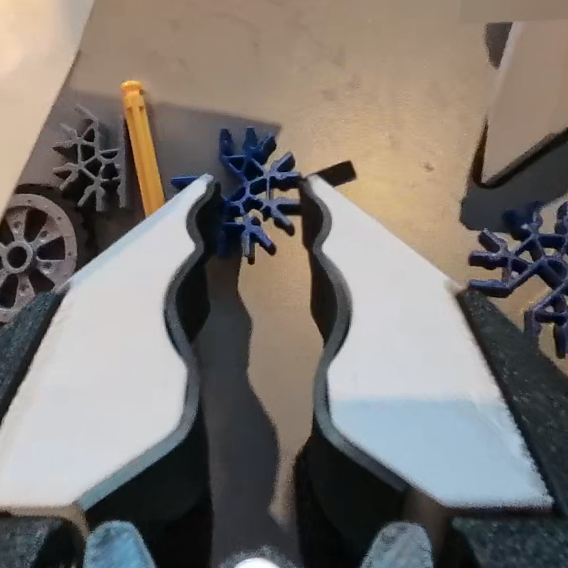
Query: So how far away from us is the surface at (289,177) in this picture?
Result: That's 15.0 centimeters.
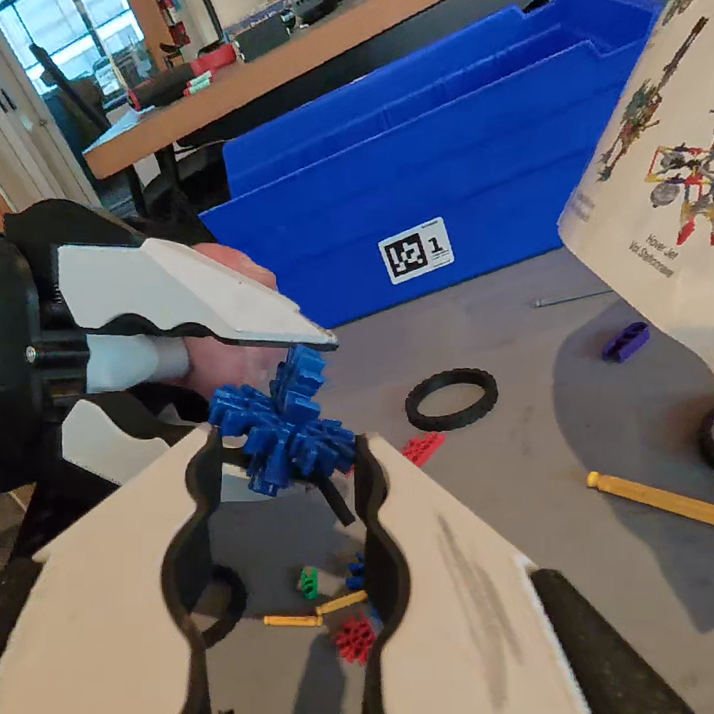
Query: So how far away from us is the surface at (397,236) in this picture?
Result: That's 41.6 centimeters.
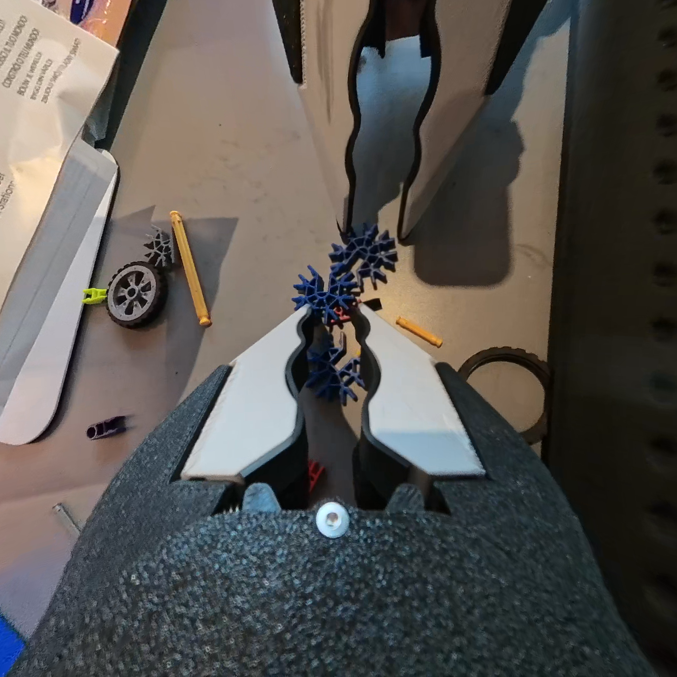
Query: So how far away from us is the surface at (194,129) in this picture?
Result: That's 21.2 centimeters.
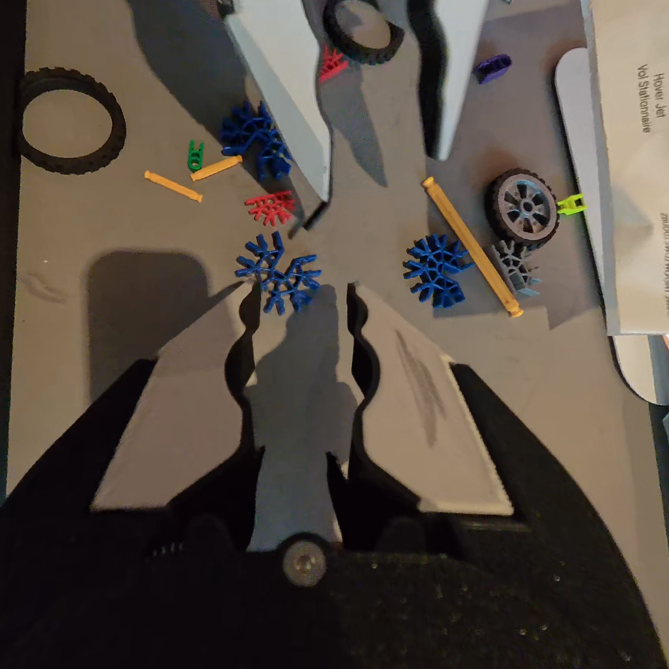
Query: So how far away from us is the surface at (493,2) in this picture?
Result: That's 23.6 centimeters.
